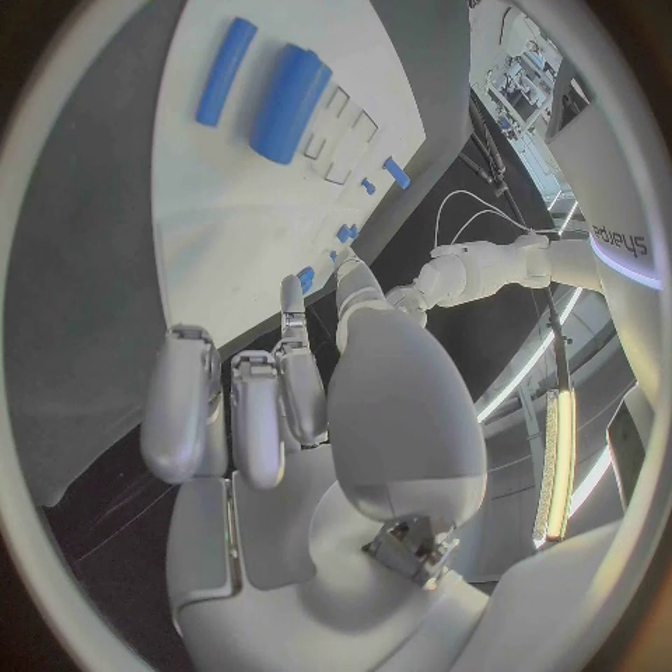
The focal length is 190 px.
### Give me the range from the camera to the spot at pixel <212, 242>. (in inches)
5.7 inches.

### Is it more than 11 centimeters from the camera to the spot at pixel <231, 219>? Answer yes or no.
Yes.

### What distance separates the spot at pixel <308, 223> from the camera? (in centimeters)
The camera is 24.0 centimeters from the spot at pixel <308, 223>.

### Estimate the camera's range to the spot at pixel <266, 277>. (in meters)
Roughly 0.268 meters.

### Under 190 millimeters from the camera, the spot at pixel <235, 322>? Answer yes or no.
No.

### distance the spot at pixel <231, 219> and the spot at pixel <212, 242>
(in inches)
1.0 inches

